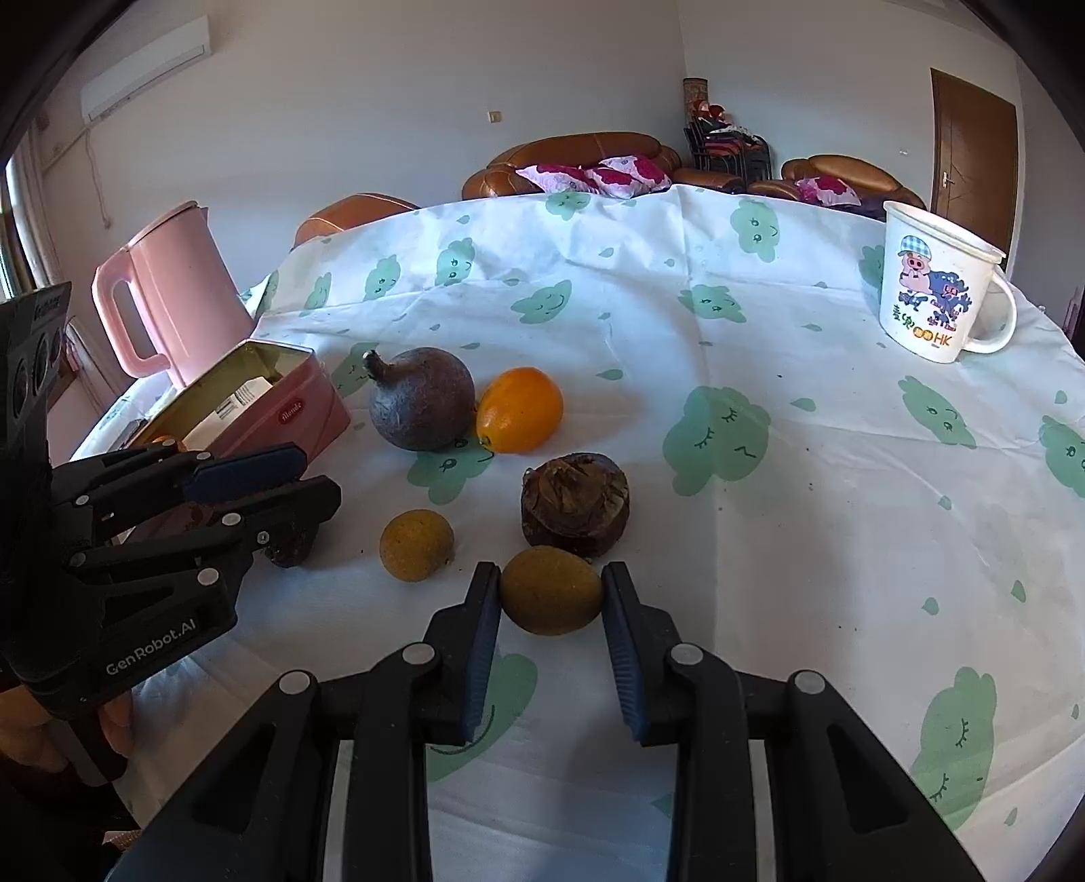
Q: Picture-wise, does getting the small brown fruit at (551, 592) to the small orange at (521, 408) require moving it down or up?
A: up
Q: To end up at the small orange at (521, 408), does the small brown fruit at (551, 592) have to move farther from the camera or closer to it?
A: farther
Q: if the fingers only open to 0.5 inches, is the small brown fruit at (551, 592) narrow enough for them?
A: No.
